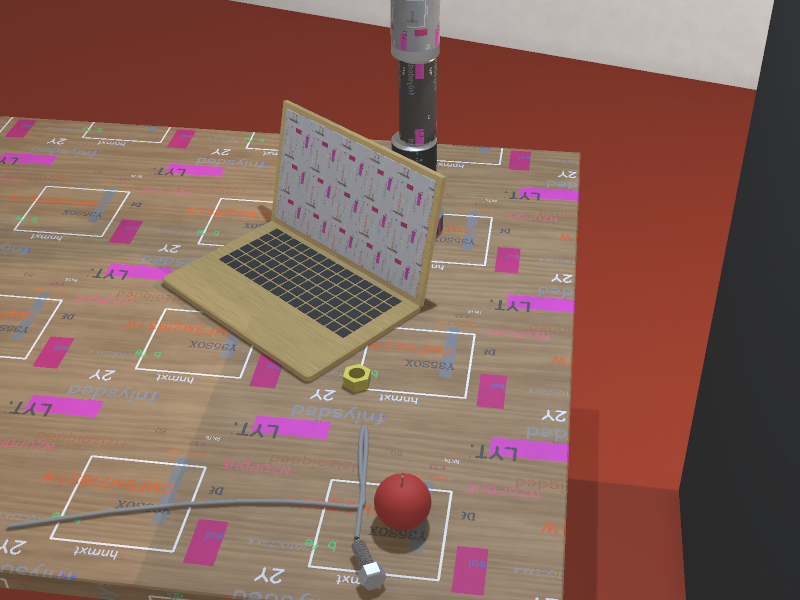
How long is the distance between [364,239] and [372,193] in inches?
2.82

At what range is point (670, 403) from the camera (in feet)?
8.548

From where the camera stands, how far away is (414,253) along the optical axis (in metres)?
1.569

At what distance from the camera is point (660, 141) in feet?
11.675

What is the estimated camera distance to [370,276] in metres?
1.642

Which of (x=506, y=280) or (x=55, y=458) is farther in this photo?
(x=506, y=280)

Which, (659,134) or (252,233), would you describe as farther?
(659,134)

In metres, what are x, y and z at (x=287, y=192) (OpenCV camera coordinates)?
(-0.167, -0.160, 1.721)

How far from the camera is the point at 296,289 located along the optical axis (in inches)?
63.77

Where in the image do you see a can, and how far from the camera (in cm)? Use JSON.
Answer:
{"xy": [417, 102], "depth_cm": 160.2}

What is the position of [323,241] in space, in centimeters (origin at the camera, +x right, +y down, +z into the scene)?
(-11.2, -8.6, 169.2)

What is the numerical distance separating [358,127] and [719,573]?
215.8cm

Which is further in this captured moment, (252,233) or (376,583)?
(252,233)

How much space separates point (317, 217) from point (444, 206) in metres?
0.229

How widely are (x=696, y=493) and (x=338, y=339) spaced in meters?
0.930

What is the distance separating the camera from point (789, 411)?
4.684ft

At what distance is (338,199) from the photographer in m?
1.647

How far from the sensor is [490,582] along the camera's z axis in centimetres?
122.2
